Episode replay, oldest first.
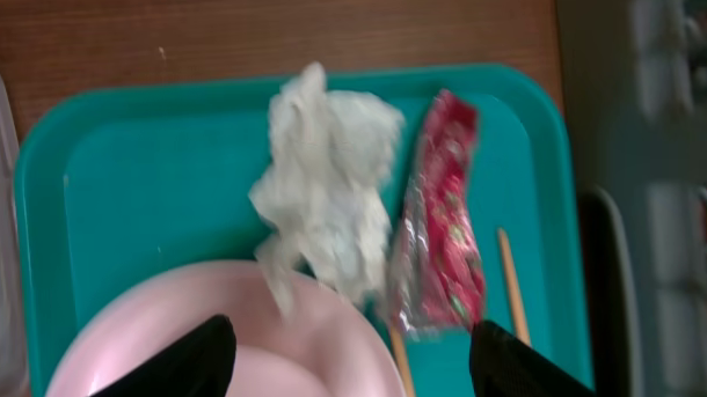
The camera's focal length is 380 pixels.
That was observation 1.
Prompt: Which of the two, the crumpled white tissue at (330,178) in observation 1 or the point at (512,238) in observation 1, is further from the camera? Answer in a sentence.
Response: Between the crumpled white tissue at (330,178) in observation 1 and the point at (512,238) in observation 1, the one lying at greater depth is the point at (512,238) in observation 1.

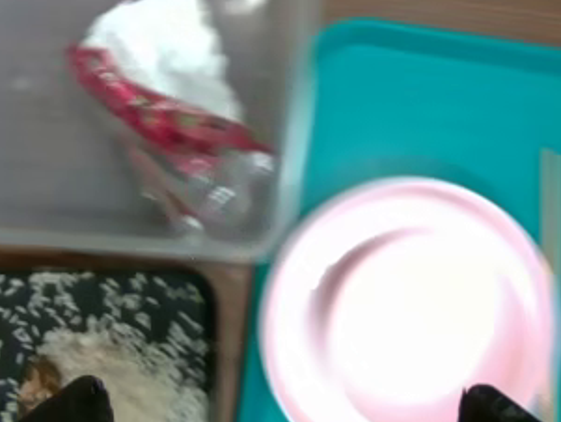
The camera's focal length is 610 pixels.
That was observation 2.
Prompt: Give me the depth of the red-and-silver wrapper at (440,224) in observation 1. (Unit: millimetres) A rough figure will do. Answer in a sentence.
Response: In camera coordinates, the red-and-silver wrapper at (440,224) in observation 1 has a depth of 207 mm.

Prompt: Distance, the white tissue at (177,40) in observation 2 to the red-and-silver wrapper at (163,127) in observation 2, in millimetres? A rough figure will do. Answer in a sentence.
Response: As the crow flies, the white tissue at (177,40) in observation 2 to the red-and-silver wrapper at (163,127) in observation 2 is 83 mm.

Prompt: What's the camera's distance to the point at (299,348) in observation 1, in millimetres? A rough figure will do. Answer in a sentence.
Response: The z-distance from the camera to the point at (299,348) in observation 1 is 206 mm.

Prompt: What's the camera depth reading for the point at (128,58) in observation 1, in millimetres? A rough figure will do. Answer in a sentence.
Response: The point at (128,58) in observation 1 appears at a camera distance of 218 mm.

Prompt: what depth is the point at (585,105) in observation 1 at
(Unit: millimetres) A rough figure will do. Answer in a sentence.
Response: The camera is separated from the point at (585,105) in observation 1 by 227 mm.

